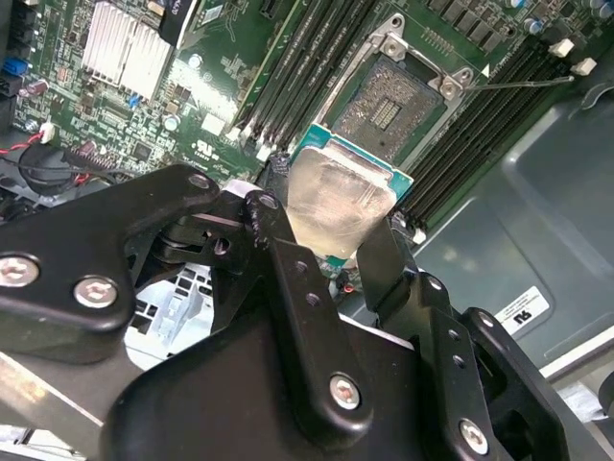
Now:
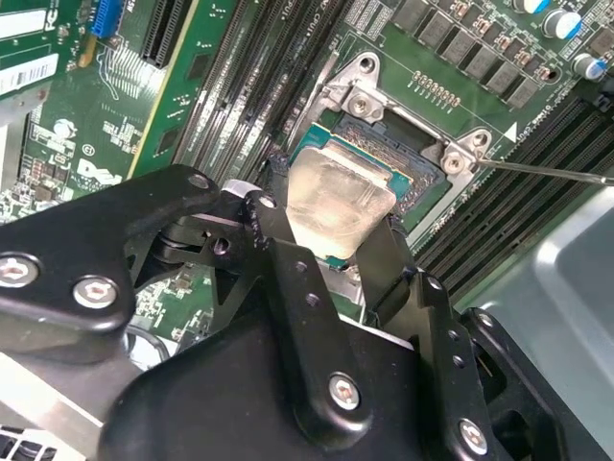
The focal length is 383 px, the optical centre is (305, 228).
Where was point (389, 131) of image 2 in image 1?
[407, 67]
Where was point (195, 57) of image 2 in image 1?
[299, 11]
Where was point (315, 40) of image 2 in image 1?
[365, 5]
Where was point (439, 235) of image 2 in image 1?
[438, 145]
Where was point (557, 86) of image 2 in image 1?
[514, 39]
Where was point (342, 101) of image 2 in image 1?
[380, 45]
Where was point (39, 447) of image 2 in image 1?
[146, 304]
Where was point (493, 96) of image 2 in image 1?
[474, 45]
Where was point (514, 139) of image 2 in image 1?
[488, 75]
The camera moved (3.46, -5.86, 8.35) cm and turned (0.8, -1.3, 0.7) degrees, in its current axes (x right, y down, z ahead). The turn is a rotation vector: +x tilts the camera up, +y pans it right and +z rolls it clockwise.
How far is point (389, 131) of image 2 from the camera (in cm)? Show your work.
Same point in image 1: (407, 67)
Lens distortion: small
Corrected for the turn = (407, 67) rotated by (-0.8, 1.3, -0.7) degrees = (414, 71)
Disparity in y = 71 - 131 = -60 px
Pixels from centre = 71 - 228 = -157 px
Depth = (focal length * move down - pixels from centre * move ahead) / disparity = (383 * (-5.86) - (-157) * 8.35) / (-60) = (-2244.38 - (-1310.95)) / (-60) = -933.43 / (-60) = 15.6 cm
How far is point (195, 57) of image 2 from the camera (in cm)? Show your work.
Same point in image 1: (299, 11)
Lens distortion: small
Corrected for the turn = (299, 11) rotated by (-0.8, 1.3, -0.7) degrees = (305, 18)
Disparity in x = 305 - 195 = 110 px
Pixels from centre = 305 - 305 = 0 px
Depth = (focal length * move right - pixels from centre * move ahead) / disparity = (383 * 3.46 - 0 * 8.35) / 110 = (1325.18 - 0) / 110 = 1325.18 / 110 = 12.0 cm
